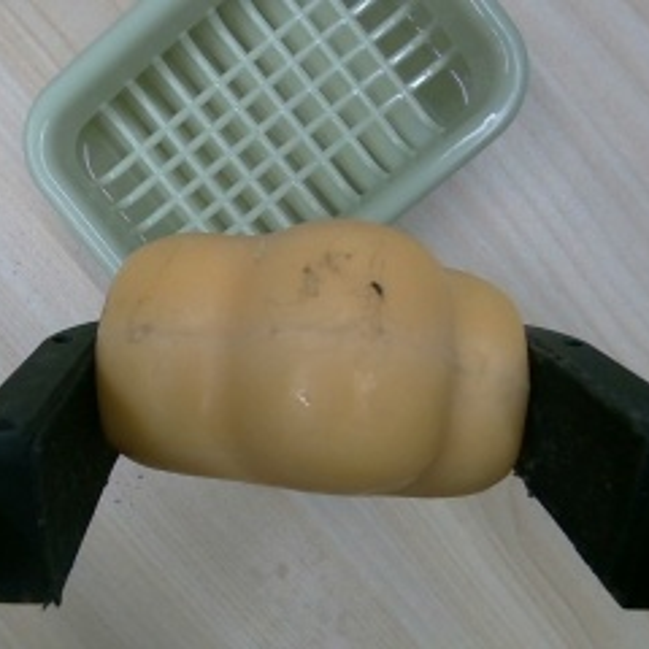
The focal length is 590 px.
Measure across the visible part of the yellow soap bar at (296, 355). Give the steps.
Real size: about 6.0 cm
Opposite edges: (98, 349), (525, 362)
Size in the image = sqrt((525 - 98)^2 + (362 - 349)^2) = 427 px
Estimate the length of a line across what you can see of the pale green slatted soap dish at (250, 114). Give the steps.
Real size: about 13.2 cm
Opposite edges: (27, 153), (525, 65)
Size in the image = sqrt((525 - 27)^2 + (153 - 65)^2) = 506 px
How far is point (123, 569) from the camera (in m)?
0.20
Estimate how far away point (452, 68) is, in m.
0.16
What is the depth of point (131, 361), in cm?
7.8
